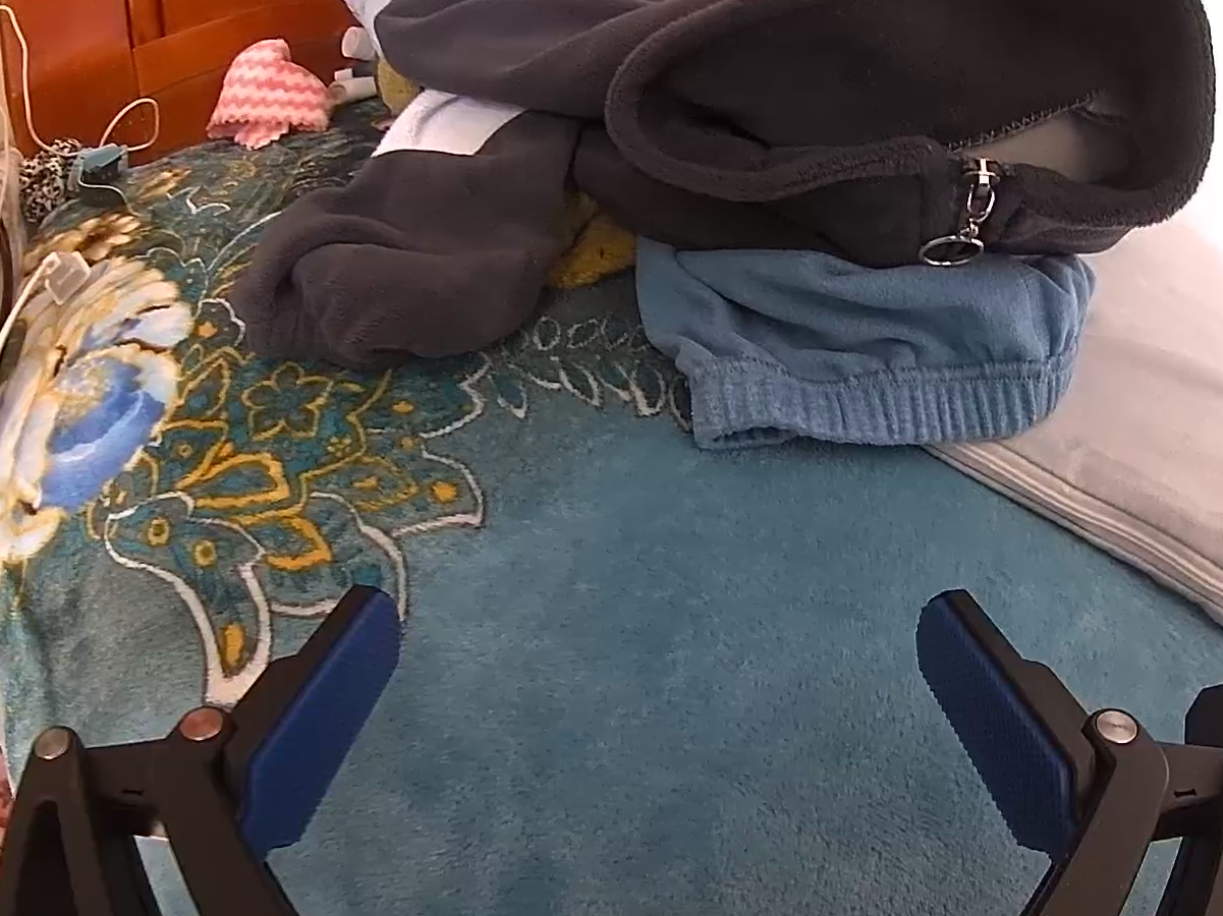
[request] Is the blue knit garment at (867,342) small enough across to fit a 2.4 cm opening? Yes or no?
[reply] No.
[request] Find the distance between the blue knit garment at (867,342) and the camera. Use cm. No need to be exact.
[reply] Approximately 19 cm.
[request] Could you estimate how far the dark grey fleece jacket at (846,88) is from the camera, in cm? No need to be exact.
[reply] Approximately 14 cm.
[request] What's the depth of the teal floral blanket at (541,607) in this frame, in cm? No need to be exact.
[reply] Approximately 14 cm.
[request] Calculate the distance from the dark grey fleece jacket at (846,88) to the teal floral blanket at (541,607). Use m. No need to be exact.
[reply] Approximately 0.15 m.
